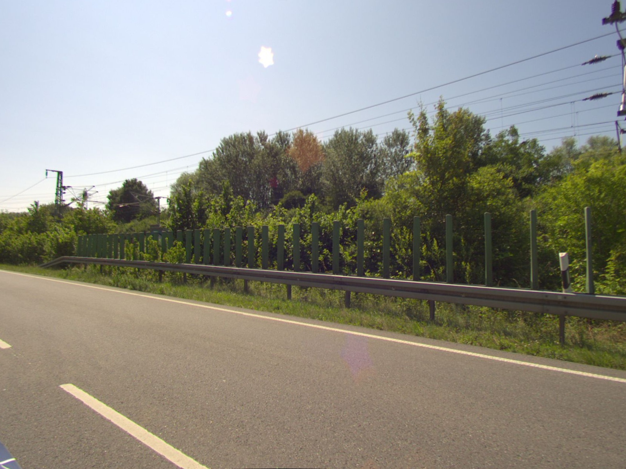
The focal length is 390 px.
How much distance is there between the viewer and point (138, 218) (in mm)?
73826

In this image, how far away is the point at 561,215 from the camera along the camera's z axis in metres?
9.53

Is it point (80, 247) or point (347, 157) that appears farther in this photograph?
point (347, 157)

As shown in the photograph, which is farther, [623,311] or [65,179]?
[65,179]

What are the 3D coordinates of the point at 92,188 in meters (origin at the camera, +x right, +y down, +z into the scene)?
(-26.84, -5.48, 45.80)

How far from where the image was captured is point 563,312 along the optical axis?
5.71 m

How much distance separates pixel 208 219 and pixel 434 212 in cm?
1122

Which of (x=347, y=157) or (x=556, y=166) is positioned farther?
(x=347, y=157)

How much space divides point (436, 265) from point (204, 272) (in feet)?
23.5

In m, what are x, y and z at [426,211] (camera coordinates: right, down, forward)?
(3.11, -0.61, 11.02)

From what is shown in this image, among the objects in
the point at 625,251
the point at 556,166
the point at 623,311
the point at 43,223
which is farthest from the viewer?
the point at 556,166

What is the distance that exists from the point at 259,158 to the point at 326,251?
44300mm

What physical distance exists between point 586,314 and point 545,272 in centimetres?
410

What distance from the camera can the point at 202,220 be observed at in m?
19.1

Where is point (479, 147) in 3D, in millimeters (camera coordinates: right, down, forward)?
(18181, -9267, 44157)

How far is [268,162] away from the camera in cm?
5397

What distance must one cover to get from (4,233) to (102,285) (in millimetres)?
25255

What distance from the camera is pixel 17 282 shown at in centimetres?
1440

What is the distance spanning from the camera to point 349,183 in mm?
46045

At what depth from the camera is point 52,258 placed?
23.8m

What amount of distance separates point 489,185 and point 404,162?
141ft

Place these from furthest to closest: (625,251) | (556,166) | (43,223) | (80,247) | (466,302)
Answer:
(556,166)
(43,223)
(80,247)
(625,251)
(466,302)

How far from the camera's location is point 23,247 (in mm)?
26136
